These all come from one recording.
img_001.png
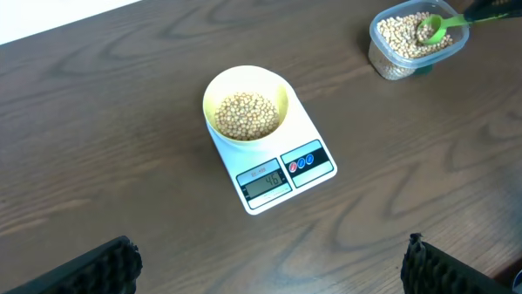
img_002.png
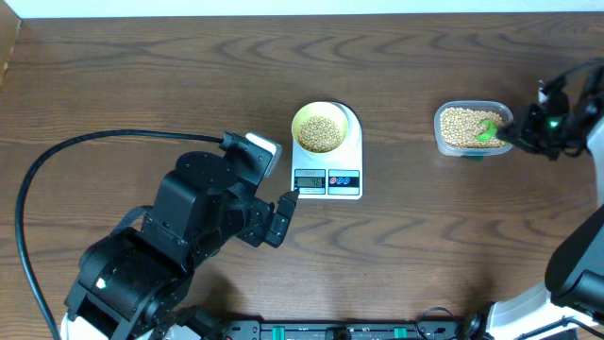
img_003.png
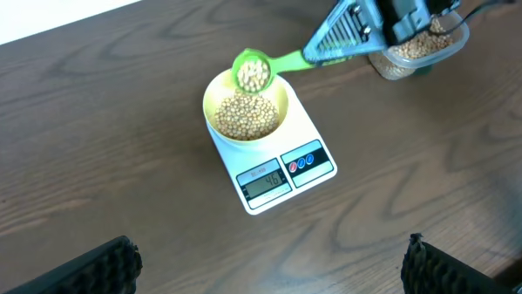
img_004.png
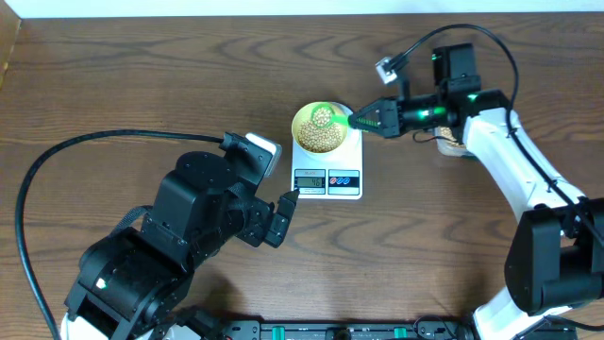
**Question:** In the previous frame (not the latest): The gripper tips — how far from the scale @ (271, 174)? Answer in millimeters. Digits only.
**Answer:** 324

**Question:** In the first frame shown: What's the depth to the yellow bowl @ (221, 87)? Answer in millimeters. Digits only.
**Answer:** 412

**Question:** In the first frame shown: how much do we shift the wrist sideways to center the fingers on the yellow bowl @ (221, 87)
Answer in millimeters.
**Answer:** 76 to the left

